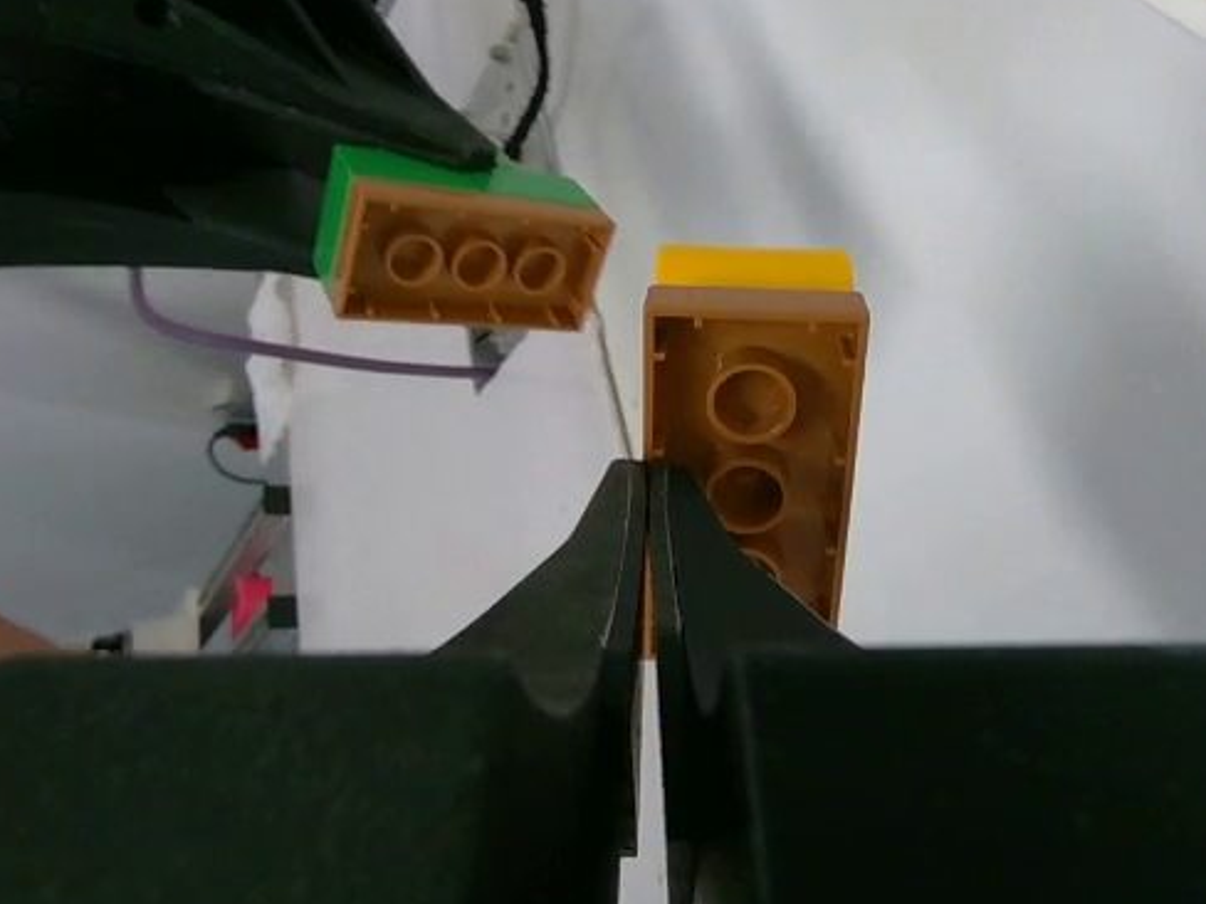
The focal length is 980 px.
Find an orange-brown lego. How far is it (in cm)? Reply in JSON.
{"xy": [446, 258], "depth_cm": 22.1}
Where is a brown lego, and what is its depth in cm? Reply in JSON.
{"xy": [754, 369], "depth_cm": 13.6}
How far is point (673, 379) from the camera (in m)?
0.142
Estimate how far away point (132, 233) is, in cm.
23.8
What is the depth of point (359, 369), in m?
0.780
